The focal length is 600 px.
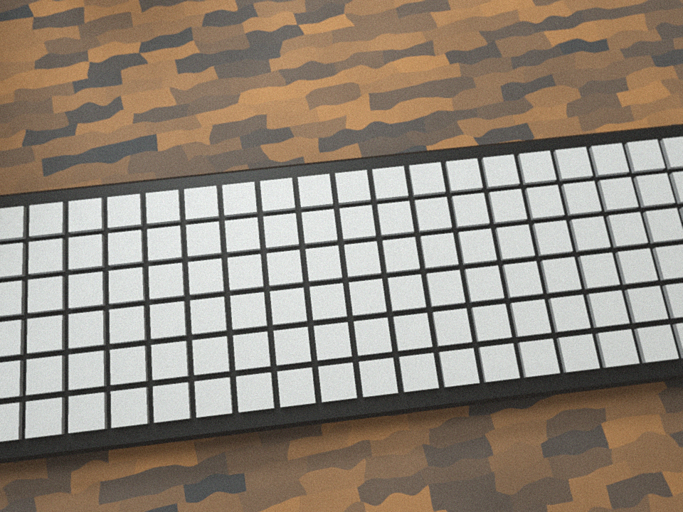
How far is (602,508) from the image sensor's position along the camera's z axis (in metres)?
0.28

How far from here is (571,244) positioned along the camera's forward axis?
0.978 ft

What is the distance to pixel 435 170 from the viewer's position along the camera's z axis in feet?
1.00

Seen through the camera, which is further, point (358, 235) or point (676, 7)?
point (676, 7)

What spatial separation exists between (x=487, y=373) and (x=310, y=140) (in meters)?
0.15

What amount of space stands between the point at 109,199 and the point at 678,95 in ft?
1.03

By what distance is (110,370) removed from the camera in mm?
276

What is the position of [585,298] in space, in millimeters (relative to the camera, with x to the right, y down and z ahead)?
(119, 21, 291)

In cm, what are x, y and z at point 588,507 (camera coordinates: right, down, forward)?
(11.5, 11.7, 27.9)

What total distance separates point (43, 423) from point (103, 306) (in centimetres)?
5.7

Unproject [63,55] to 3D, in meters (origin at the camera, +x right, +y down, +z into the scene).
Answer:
(-0.157, -0.113, 0.338)

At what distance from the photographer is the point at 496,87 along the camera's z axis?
0.34 m

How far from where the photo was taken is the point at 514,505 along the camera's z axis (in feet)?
0.91

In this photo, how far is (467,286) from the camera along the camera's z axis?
29.2cm

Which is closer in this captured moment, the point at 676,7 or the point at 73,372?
the point at 73,372

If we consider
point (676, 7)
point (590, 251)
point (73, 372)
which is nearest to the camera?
point (73, 372)

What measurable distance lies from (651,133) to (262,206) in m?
0.21

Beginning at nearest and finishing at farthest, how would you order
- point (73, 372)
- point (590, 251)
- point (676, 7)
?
point (73, 372)
point (590, 251)
point (676, 7)

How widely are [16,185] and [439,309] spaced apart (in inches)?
9.03

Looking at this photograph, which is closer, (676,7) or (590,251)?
(590,251)

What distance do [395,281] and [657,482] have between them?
0.15 metres

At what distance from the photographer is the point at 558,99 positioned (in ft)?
1.10

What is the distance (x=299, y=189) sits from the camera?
0.987 feet
